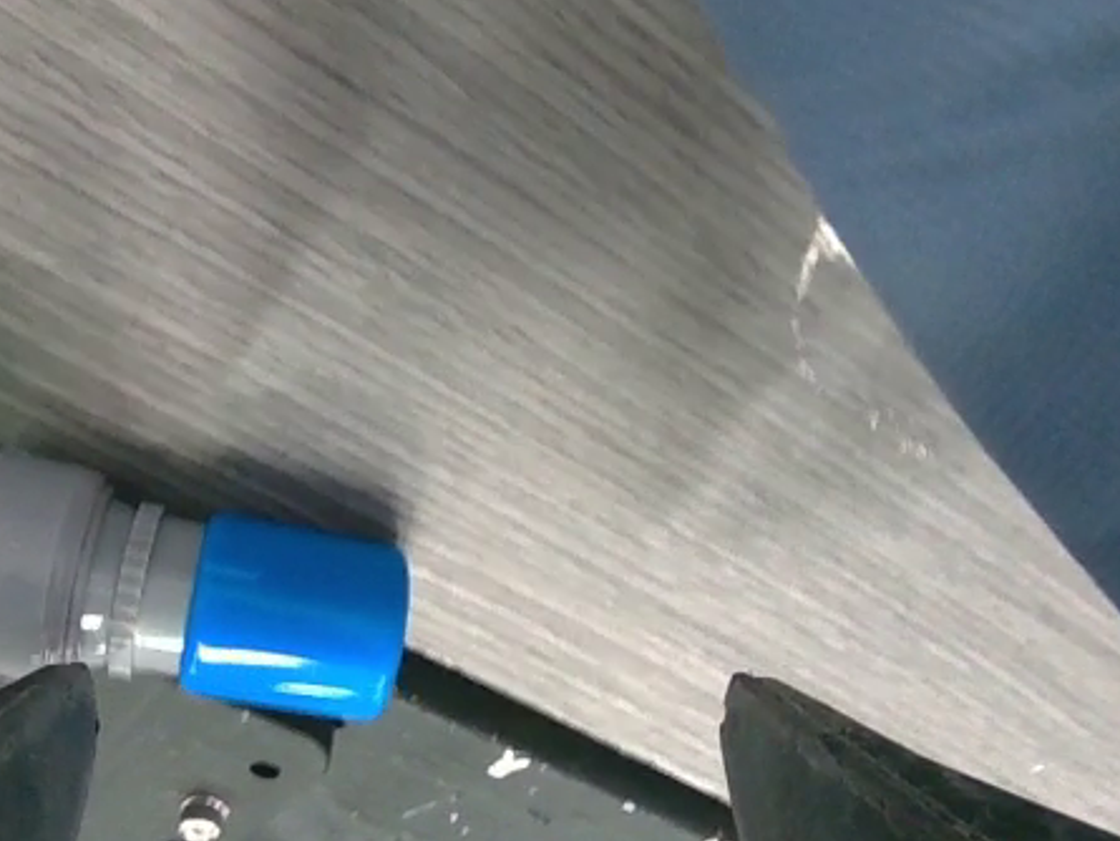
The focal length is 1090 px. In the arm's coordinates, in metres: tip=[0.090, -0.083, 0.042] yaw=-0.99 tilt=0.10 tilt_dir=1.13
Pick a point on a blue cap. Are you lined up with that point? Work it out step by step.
Blue cap: at (298, 618)
Spot straight below the gripper: (406, 617)
Offset right in the image: about -0.015 m
Offset up in the image: about 0.003 m
Image right, in the arm's axes = (cos(yaw), sin(yaw)) = (cos(-0.99), sin(-0.99)) = (0.549, -0.836)
Image up, in the arm's axes = (-sin(yaw), cos(yaw)) = (0.836, 0.549)
Move = offset right * image right + offset up * image up = -0.015 * (0.549, -0.836) + 0.003 * (0.836, 0.549) = (-0.006, 0.014) m
Target = tip + move = (0.090, -0.083) + (-0.006, 0.014) = (0.084, -0.069) m
Length of the move = sqrt((-0.006)^2 + 0.014^2) = 0.015 m
Lined up (within 0.02 m)? 0.015 < 0.02, so yes
